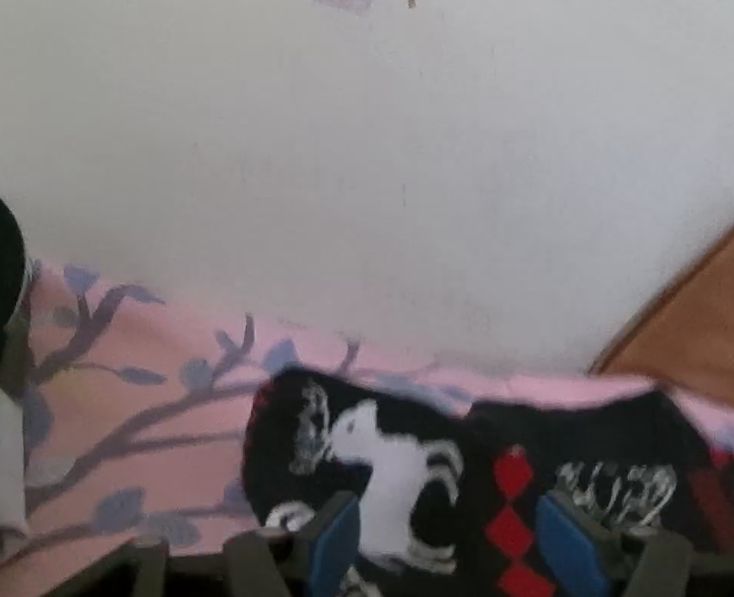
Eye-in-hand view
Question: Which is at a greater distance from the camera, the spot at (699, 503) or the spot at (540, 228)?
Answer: The spot at (540, 228)

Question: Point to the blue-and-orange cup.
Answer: No blue-and-orange cup in view

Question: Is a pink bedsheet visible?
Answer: Yes

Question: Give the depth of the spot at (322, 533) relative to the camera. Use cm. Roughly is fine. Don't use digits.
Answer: Ten centimetres

